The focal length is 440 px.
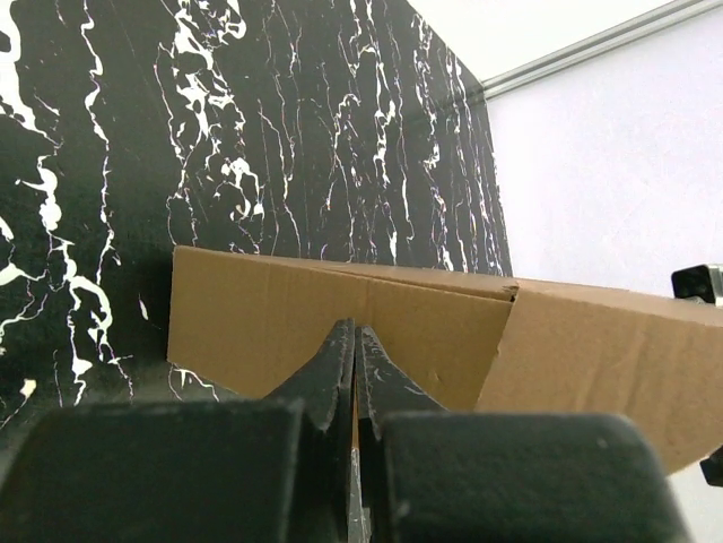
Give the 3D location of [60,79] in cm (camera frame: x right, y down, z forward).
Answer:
(-14.7, -9.5, 21.1)

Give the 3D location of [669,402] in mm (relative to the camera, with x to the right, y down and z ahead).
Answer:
(70, 29, 99)

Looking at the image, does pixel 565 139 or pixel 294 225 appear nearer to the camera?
pixel 294 225

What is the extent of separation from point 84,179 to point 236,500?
0.23m

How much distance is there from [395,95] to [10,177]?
15.90 inches

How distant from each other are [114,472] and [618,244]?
82.2 cm

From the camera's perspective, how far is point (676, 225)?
679 millimetres

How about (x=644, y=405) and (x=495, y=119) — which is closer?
(x=644, y=405)

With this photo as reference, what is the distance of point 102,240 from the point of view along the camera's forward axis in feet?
0.71

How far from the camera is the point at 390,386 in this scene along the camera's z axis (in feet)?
0.27

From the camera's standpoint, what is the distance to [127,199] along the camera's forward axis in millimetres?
228

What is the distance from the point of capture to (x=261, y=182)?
1.015ft

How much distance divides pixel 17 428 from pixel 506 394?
7.46 inches

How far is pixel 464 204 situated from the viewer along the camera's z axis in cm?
62.4

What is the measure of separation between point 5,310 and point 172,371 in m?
0.08

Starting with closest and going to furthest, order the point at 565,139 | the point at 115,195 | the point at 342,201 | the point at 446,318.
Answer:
the point at 446,318, the point at 115,195, the point at 342,201, the point at 565,139

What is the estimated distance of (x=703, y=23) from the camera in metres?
0.67

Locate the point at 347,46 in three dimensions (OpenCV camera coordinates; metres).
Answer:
(-0.016, -0.226, 0.433)

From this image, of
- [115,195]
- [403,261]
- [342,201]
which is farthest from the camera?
[403,261]

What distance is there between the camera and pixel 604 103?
0.75 meters

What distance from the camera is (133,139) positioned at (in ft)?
0.78

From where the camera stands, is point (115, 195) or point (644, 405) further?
point (115, 195)

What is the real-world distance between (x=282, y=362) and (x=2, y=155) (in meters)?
0.15
